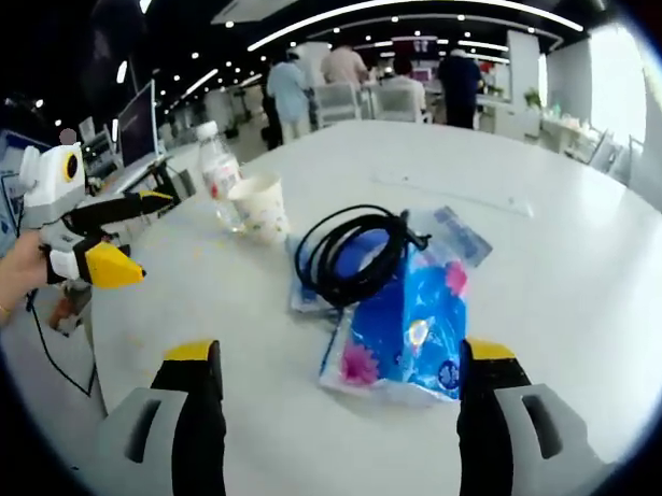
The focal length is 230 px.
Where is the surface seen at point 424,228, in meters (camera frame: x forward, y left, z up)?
(0.262, -0.114, 0.024)

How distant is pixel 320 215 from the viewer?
33.5 centimetres

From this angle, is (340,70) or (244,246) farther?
(340,70)

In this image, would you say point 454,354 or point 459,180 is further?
point 459,180

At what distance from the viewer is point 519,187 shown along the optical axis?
318mm

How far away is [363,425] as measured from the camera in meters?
0.12

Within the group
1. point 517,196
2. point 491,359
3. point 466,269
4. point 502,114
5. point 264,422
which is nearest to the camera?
point 491,359

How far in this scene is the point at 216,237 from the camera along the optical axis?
1.128ft

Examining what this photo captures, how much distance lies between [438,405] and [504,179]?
0.43m

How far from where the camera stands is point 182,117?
3.74m

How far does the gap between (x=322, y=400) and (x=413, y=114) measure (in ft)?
7.83

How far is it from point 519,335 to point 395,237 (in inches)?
5.87

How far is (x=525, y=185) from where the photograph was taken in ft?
1.05

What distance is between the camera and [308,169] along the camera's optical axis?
1.640ft

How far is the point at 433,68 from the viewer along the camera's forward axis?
6.525 ft

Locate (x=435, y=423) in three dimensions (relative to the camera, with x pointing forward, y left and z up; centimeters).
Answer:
(11.1, -7.1, -12.3)

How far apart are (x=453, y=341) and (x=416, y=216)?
0.626 ft

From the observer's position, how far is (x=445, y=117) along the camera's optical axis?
205.7cm

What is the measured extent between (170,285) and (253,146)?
461.2 centimetres

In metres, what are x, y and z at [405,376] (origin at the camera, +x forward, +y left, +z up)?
(0.106, -0.040, -0.071)

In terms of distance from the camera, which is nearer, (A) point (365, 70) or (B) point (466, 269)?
(B) point (466, 269)

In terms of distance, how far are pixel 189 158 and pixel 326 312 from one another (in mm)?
1900

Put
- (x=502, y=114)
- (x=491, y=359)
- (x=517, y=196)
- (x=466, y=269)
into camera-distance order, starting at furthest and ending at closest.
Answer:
(x=502, y=114) > (x=517, y=196) > (x=466, y=269) > (x=491, y=359)
